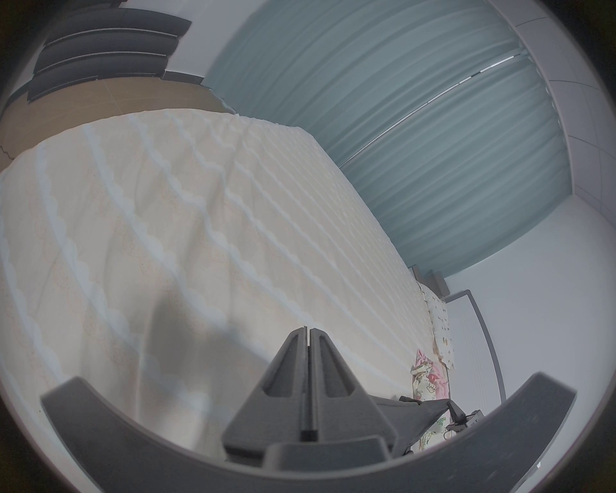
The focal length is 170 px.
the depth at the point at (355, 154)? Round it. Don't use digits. One hundred twenty-two centimetres.
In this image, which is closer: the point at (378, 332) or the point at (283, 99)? The point at (378, 332).
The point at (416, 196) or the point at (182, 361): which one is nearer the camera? The point at (182, 361).
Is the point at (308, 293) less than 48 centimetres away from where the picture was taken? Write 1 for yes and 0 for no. 1
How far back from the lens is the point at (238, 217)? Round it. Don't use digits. Twenty-four centimetres.
